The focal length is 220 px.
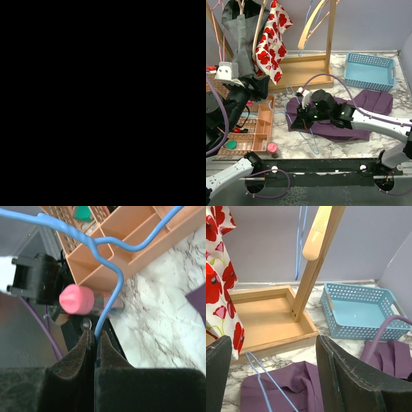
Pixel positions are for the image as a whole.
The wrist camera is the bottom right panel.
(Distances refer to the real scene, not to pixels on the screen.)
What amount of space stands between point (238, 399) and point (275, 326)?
0.264 m

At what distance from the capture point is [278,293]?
81.5 cm

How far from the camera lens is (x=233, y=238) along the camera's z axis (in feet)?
2.253

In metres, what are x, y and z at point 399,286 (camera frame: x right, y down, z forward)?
(0.409, -0.102, 1.060)

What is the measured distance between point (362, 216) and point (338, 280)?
313mm

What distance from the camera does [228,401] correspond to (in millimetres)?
529

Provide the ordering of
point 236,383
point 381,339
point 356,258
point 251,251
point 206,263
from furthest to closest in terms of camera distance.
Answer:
point 356,258
point 381,339
point 251,251
point 236,383
point 206,263

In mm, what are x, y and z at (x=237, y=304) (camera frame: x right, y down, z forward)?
(-246, -15, 744)

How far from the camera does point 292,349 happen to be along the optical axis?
27.12 inches

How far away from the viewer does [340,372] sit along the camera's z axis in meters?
0.090

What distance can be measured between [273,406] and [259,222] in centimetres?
53.3

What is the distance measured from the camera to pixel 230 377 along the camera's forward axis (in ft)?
1.878

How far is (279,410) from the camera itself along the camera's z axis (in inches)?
21.06

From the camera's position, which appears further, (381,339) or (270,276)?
(270,276)

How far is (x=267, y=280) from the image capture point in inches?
34.92

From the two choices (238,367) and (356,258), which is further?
(356,258)
